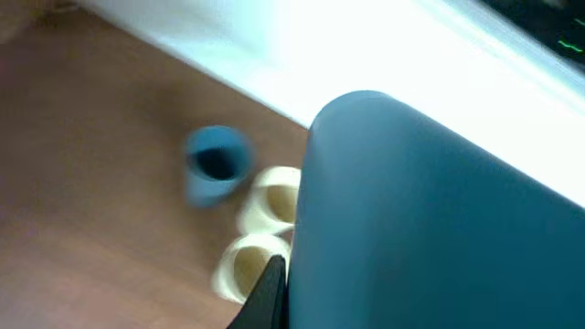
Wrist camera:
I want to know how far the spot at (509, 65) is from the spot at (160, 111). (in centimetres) I'd say 63.2 cm.
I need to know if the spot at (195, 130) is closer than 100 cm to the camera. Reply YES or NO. YES
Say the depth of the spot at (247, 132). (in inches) Roughly 25.8 in from the viewpoint.
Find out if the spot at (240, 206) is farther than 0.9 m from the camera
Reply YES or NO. NO
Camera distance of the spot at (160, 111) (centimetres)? Roughly 60.2 cm.
